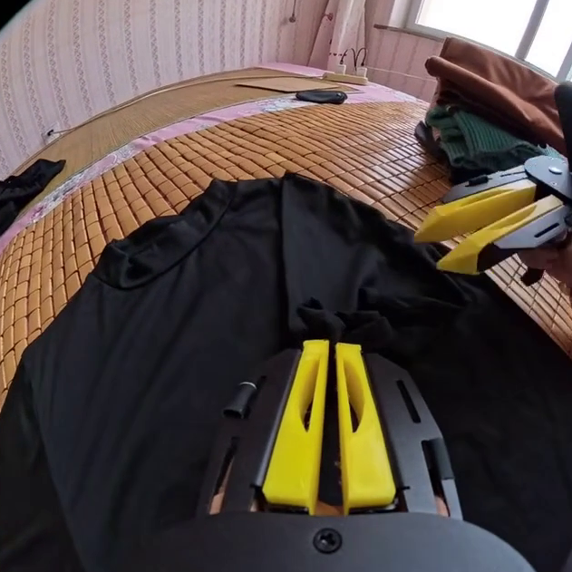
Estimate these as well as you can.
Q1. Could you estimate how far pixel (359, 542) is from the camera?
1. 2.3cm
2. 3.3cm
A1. 2

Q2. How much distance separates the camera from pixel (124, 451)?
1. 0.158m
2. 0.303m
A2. 1

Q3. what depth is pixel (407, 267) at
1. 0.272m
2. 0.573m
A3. 1

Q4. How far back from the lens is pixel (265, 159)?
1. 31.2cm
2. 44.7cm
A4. 2

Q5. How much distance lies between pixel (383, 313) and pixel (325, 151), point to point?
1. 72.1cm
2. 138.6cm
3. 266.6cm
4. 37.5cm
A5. 4

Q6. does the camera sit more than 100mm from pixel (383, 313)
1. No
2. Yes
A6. 2

